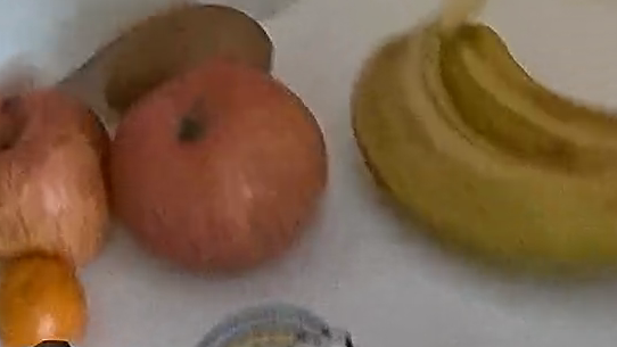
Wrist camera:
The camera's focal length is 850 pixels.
Input: Write the position of the red apple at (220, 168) relative to the camera as x, y, z, in cm, using the axes x right, y down, z forward.
Output: -4.2, 0.8, 25.5
Input: Can you work out the 3D position of the brown kiwi relative to the camera? Please use x right, y down, z forward and give the numbers in cm.
Output: -7.3, -3.6, 30.9
